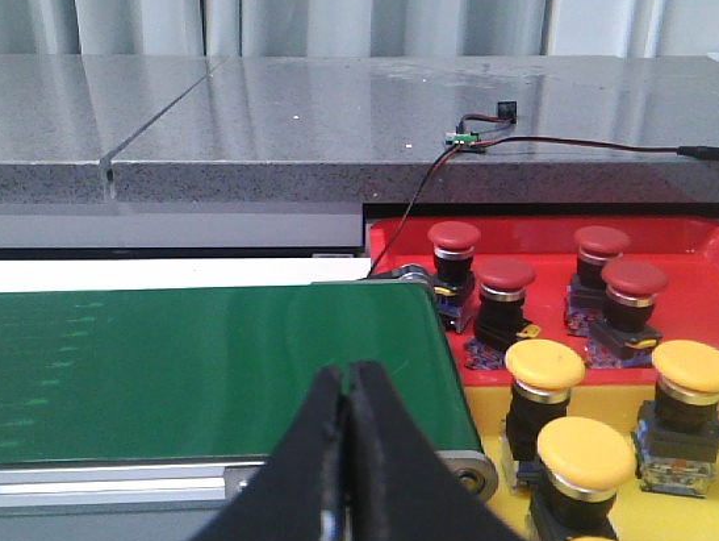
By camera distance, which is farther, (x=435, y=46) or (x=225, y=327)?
(x=435, y=46)

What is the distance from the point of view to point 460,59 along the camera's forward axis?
1084mm

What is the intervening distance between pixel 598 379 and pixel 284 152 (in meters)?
0.33

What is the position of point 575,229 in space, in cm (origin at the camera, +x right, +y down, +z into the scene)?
(19.6, -3.7, 59.4)

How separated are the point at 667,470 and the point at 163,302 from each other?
0.29 meters

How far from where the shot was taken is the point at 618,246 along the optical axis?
0.45 meters

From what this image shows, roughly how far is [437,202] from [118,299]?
292 millimetres

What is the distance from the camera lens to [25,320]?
0.37 meters

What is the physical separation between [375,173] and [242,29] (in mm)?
685

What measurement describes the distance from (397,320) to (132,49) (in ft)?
3.23

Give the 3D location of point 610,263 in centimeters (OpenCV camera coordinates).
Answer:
(16.0, -0.5, 42.0)

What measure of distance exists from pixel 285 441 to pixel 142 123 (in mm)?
646

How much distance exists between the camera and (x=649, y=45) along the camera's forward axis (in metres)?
1.13

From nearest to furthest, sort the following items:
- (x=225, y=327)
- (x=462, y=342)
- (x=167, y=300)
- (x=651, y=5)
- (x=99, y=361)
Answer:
(x=99, y=361), (x=225, y=327), (x=167, y=300), (x=462, y=342), (x=651, y=5)

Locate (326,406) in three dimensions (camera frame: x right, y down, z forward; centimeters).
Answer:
(-0.5, 2.0, 9.7)

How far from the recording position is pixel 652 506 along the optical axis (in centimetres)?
34.6

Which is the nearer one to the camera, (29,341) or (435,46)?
(29,341)

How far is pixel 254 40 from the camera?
1.12 meters

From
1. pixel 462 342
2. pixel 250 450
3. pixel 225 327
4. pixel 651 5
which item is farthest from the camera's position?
pixel 651 5

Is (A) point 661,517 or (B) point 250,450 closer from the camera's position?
(B) point 250,450

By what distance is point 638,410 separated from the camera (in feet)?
1.28

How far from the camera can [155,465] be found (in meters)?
0.27

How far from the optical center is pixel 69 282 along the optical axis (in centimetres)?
56.3
